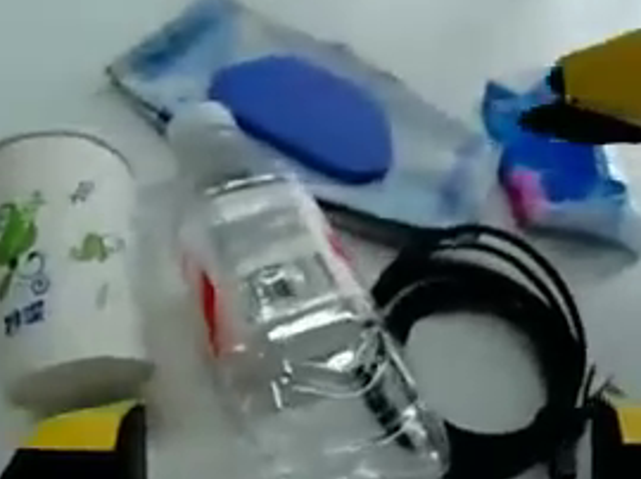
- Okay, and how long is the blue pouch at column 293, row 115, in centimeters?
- 11.0 centimeters
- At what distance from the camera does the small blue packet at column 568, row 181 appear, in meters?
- 0.283 meters
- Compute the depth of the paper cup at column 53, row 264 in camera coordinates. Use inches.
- 5.1 inches
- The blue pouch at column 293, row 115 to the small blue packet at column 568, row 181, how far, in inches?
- 6.5 inches
